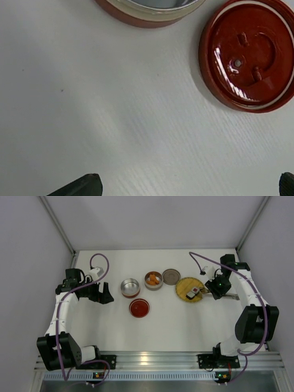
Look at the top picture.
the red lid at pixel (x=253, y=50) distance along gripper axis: 8 inches
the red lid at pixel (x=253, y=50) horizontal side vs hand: Right
